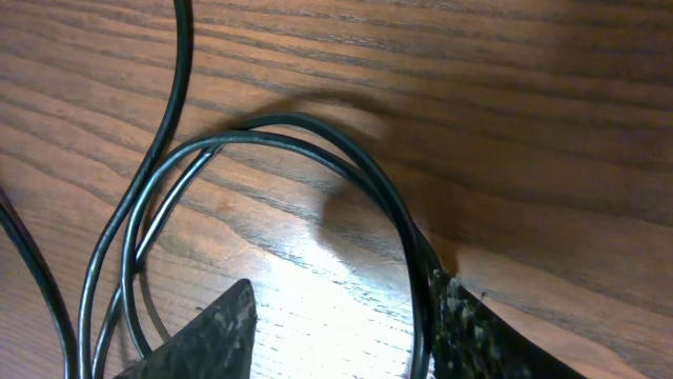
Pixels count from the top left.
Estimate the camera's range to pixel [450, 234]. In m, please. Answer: 0.113 m
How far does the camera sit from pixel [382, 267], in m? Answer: 0.120 m
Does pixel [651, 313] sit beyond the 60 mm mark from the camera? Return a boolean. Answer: true
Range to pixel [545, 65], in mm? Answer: 101 mm
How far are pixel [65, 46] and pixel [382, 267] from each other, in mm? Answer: 163 mm
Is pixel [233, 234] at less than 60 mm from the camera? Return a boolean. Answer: false
